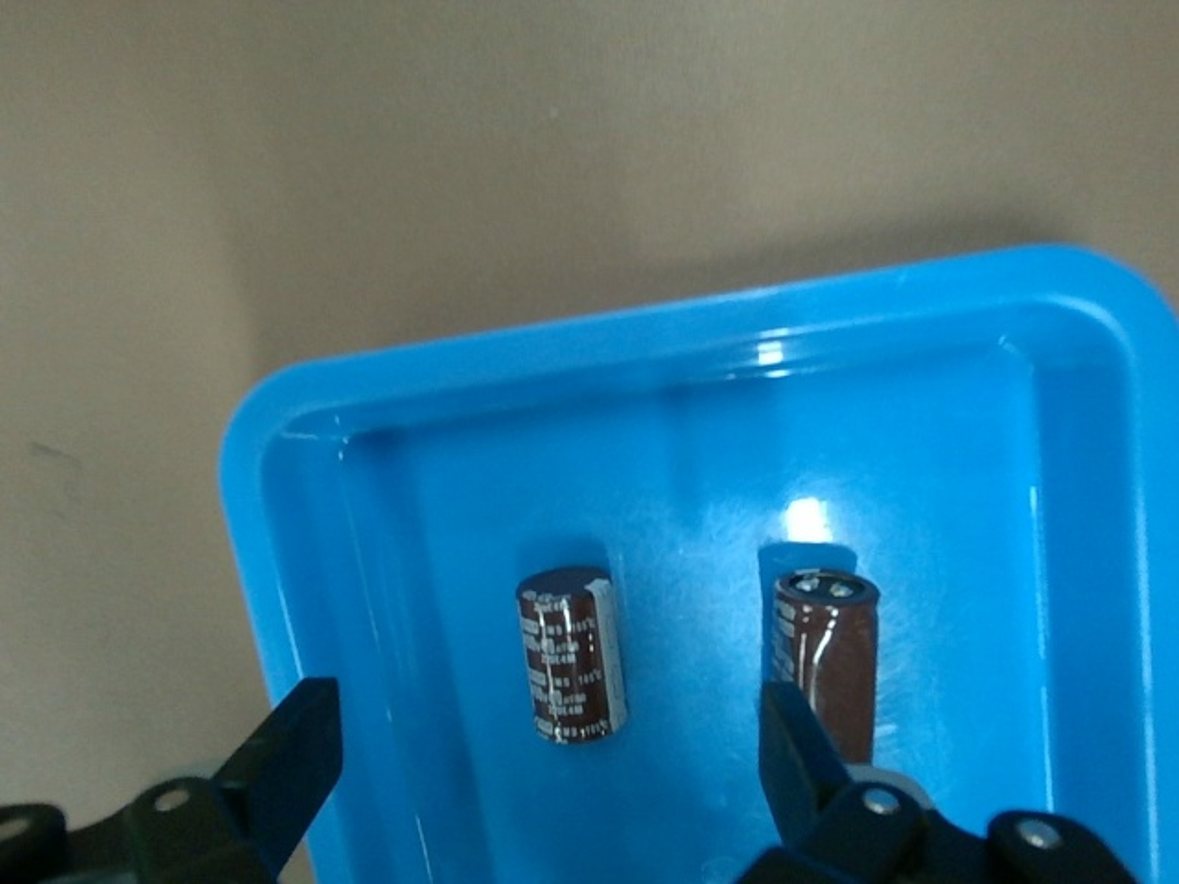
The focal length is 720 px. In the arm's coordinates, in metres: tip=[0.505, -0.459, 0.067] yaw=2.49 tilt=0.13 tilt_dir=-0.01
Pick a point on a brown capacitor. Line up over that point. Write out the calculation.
Brown capacitor: at (824, 608)
Spot straight below the gripper: (574, 644)
Error right in the picture ~ 0.071 m
Error up in the picture ~ 0.010 m
Picture right, in the arm's axes = (cos(yaw), sin(yaw)) = (cos(2.49), sin(2.49)) = (-0.795, 0.606)
Picture up, in the arm's axes = (-sin(yaw), cos(yaw)) = (-0.606, -0.795)
Move = error right * picture right + error up * picture up = 0.071 * (-0.795, 0.606) + 0.010 * (-0.606, -0.795) = (-0.063, 0.035) m
New position = tip + move = (0.505, -0.459) + (-0.063, 0.035) = (0.442, -0.424) m
Distance to move = sqrt((-0.063)**2 + 0.035**2) = 0.072 m
Lined up before the move (within 0.02 m)? 0.072 >= 0.02, so no
